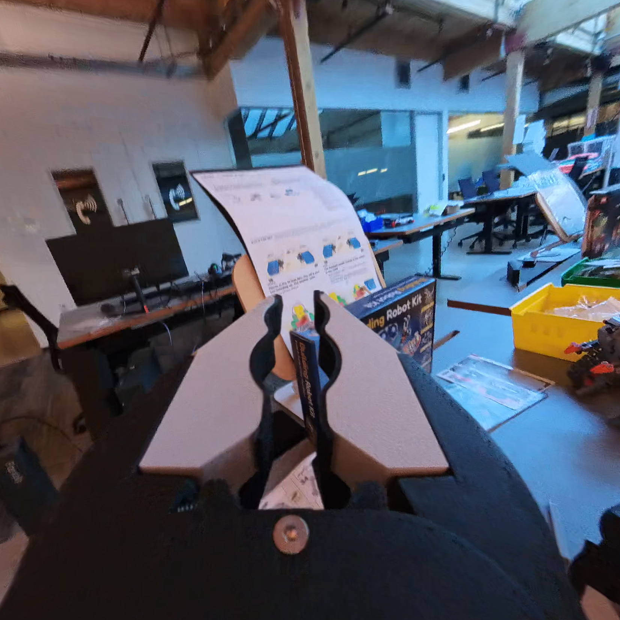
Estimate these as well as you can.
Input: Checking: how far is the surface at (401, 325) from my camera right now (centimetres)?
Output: 55.6cm from the camera.
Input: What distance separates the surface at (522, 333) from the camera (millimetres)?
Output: Maybe 703mm.
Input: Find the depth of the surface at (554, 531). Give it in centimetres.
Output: Roughly 35.0cm.
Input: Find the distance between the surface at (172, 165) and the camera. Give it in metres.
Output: About 4.174m.
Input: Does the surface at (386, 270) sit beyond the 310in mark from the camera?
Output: No
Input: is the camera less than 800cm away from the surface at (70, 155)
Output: Yes
